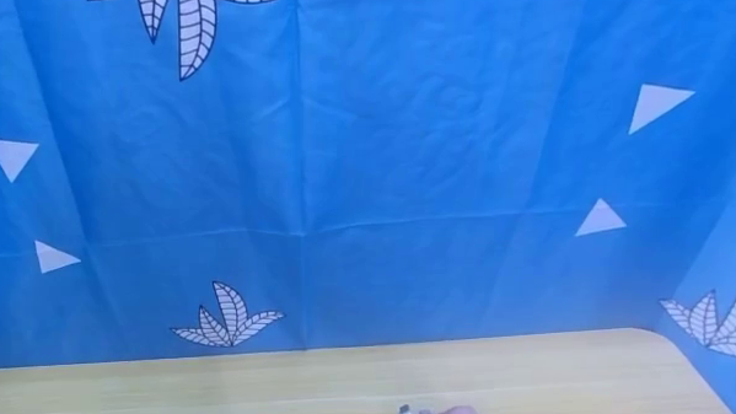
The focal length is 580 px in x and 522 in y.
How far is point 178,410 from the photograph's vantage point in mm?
678

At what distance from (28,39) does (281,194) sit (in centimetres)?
29.0

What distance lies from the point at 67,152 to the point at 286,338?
0.390 m

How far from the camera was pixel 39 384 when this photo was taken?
2.242 ft

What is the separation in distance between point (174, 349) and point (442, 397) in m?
0.355

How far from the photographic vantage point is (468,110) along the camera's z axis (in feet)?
2.028

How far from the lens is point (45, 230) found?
1.955ft

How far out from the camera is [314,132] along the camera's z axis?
596 millimetres

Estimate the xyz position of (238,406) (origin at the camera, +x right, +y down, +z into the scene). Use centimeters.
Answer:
(-15.9, 28.0, 69.4)

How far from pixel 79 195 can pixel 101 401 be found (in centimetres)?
31.6

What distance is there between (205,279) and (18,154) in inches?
10.46

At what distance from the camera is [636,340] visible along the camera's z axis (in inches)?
33.58

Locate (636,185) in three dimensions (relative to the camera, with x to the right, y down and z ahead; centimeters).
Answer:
(27.7, -1.9, 71.2)

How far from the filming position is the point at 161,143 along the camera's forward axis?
563 mm

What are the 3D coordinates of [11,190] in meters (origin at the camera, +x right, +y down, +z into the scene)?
(-0.373, -0.026, 0.558)

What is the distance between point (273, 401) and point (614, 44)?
542 mm

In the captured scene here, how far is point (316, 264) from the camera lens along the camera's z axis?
2.277 ft

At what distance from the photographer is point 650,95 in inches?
25.30
